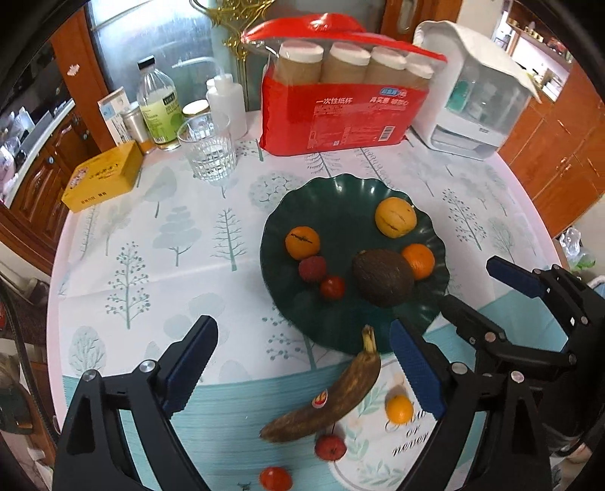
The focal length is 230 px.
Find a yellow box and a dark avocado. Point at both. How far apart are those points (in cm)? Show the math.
Yellow box: pixel (110, 184), depth ≈ 29.5 cm
Dark avocado: pixel (383, 275), depth ≈ 22.2 cm
Difference across the image ≈ 44.5 cm
Depth difference = 29.5 - 22.2 = 7.3 cm
Straight-line distance = sqrt(difference across the image^2 + depth difference^2) = sqrt(44.5^2 + 7.3^2) = 45.1 cm
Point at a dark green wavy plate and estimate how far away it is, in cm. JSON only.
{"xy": [339, 207], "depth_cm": 31.4}
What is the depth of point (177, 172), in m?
0.346
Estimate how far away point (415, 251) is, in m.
0.259
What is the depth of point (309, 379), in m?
0.228
